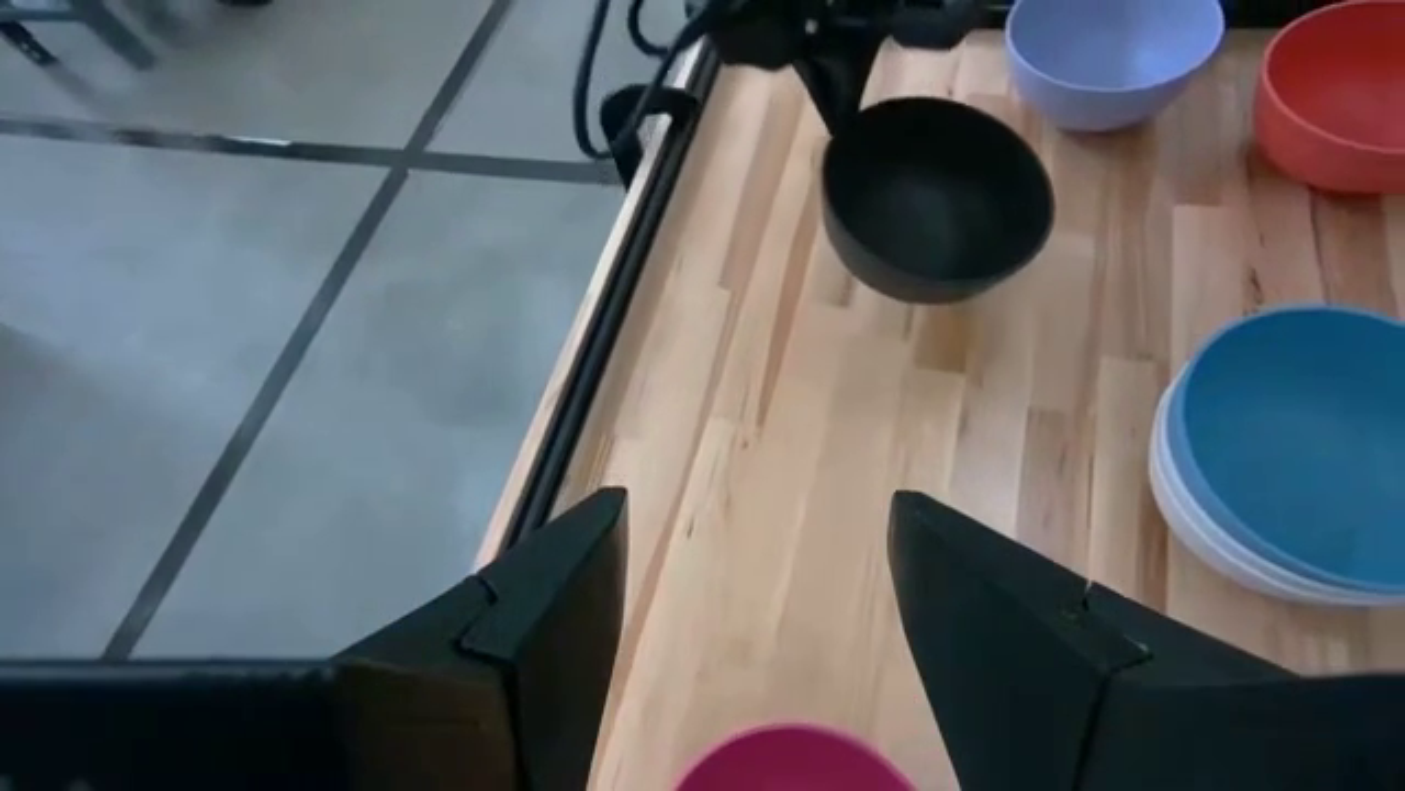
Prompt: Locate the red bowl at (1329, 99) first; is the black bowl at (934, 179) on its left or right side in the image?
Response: left

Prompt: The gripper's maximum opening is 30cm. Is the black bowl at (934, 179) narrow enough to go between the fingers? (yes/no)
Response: yes

